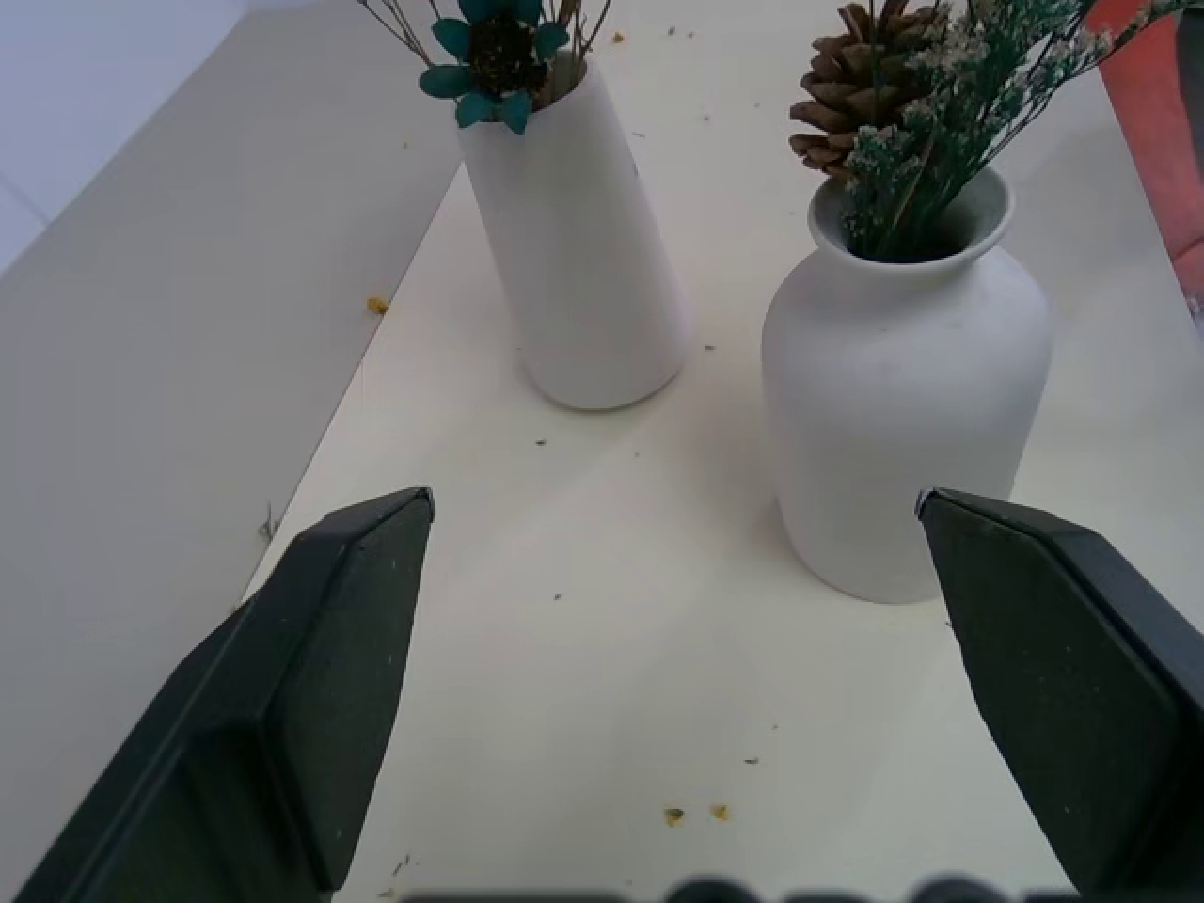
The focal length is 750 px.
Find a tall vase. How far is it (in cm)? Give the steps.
Location: (905, 371)
Opposite edges: (766, 398), (1044, 378)
Span in pixels = √((1044 − 766)² + (398 − 378)²) = 279 px
Real span ≈ 7.2 cm
Depth = focal length × real span / span in pixels = 750 × 7.2 / 279 = 19.4 cm
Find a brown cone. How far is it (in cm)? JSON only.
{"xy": [847, 104], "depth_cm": 16.3}
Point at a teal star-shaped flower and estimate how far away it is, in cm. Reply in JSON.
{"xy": [503, 47], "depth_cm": 22.3}
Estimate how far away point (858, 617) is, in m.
0.261
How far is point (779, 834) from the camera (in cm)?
22.8
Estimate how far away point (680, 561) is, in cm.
29.2
